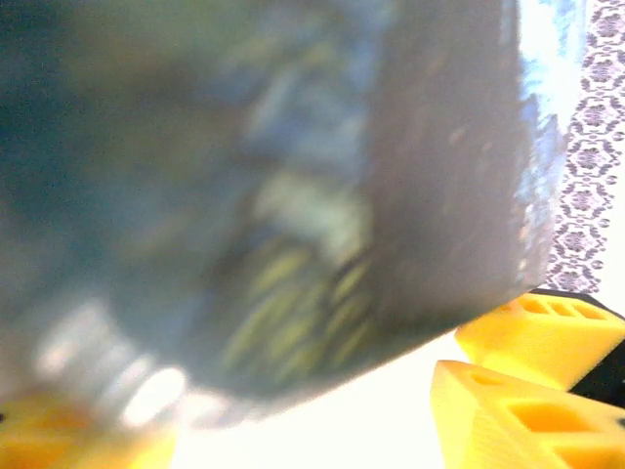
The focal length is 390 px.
> What's the spatial distance between the spot at (563, 403) and the spot at (588, 333), in cm? Tell me briefly.
The distance is about 9.0 cm.
> For my depth test, please say which of the spot at (588, 333) and the spot at (563, 403) is the farther object. Tell me briefly.
The spot at (588, 333) lies farther out.
> How far is the spot at (485, 436) located from the spot at (603, 165), in cm? Tell me briefly.
It's about 61.6 cm.
